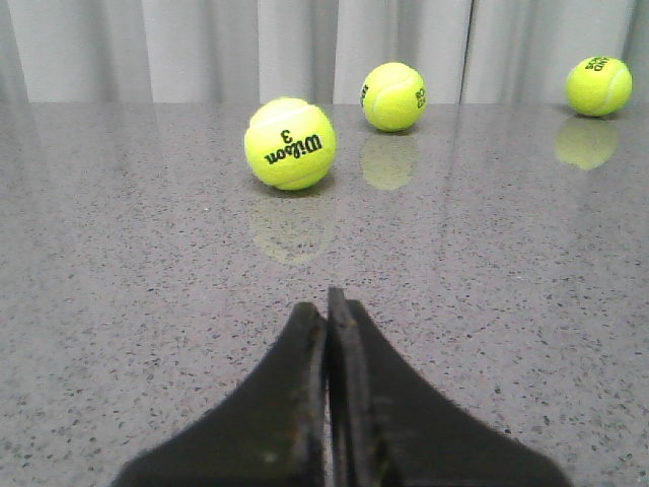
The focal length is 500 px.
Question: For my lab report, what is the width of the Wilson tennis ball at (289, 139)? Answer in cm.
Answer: 6.8 centimeters.

